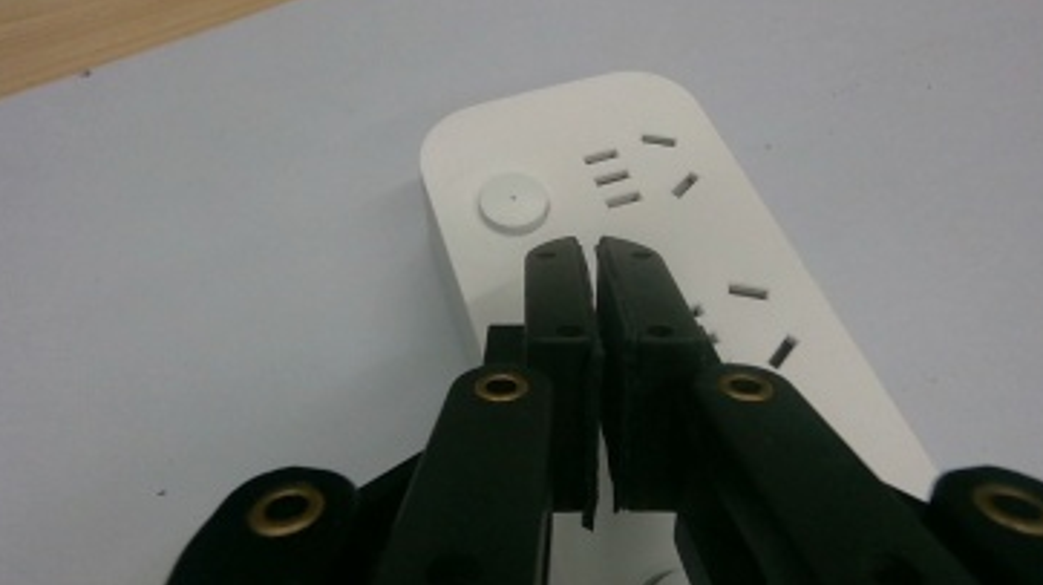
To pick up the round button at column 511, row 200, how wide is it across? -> 1.4 cm.
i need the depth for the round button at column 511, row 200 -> 13.0 cm.
